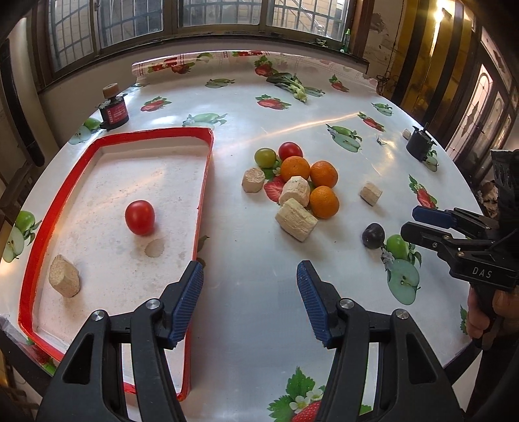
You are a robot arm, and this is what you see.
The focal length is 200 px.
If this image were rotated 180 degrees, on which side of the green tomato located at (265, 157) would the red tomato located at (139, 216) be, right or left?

right

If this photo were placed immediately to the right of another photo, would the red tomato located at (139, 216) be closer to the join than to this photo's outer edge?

yes

